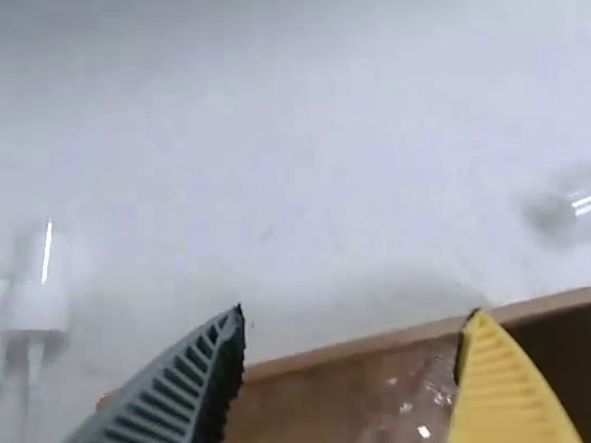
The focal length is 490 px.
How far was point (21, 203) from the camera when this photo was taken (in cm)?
20.6

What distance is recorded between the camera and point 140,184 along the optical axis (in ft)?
0.70

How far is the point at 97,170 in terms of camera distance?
214 millimetres

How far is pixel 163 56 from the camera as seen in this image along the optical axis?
237 mm

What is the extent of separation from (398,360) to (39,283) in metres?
0.15

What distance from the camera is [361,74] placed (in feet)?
0.80

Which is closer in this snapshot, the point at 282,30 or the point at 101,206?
the point at 101,206

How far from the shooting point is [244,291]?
0.663ft

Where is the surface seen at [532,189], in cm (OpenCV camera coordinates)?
(10.8, -1.4, 23.2)

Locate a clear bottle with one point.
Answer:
[407,412]

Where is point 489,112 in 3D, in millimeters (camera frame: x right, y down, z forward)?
(94, -53, 245)

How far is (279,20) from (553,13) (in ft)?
0.48

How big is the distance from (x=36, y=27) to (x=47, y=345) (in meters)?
0.15

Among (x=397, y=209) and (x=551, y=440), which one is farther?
(x=397, y=209)

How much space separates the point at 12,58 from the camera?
228 mm

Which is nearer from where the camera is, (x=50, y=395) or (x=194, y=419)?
(x=194, y=419)

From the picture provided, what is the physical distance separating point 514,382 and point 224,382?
61mm

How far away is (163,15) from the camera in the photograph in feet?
0.80
